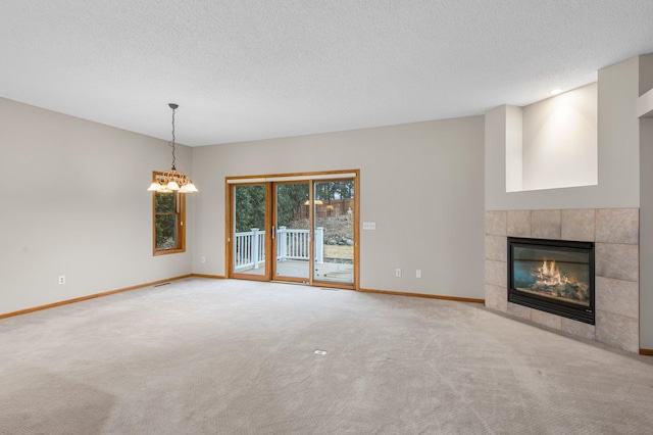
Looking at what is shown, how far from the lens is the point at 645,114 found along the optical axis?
309cm

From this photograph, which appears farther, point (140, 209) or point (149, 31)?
point (140, 209)

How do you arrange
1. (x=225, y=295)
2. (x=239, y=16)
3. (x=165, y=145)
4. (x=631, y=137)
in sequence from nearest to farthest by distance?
1. (x=239, y=16)
2. (x=631, y=137)
3. (x=225, y=295)
4. (x=165, y=145)

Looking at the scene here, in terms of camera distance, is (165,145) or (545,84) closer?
(545,84)

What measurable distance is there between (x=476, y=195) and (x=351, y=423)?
3.94m

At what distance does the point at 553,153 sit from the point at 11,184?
6.86 m

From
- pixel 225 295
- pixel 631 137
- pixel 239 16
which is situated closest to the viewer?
pixel 239 16

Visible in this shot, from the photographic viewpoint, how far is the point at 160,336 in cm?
362

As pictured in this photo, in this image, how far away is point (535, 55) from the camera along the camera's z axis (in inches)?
125

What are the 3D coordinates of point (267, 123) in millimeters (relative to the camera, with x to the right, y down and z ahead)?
(-931, -1497, 5410)

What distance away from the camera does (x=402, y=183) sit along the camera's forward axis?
5.52 meters

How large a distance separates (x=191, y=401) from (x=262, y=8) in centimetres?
280

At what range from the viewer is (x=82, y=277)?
5.19 metres

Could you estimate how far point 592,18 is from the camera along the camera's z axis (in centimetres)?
258

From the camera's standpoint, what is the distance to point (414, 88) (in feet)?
13.0

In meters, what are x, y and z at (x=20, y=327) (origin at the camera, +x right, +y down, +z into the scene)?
(-3.51, 1.26, 3.91)

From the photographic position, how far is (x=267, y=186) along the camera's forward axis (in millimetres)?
6629

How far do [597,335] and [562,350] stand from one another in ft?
1.91

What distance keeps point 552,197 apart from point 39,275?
6651mm

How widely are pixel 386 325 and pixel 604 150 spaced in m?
2.91

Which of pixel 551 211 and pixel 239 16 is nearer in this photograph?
pixel 239 16

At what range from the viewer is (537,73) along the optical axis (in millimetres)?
3555

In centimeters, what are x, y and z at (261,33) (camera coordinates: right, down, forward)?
(-52, -149, 275)
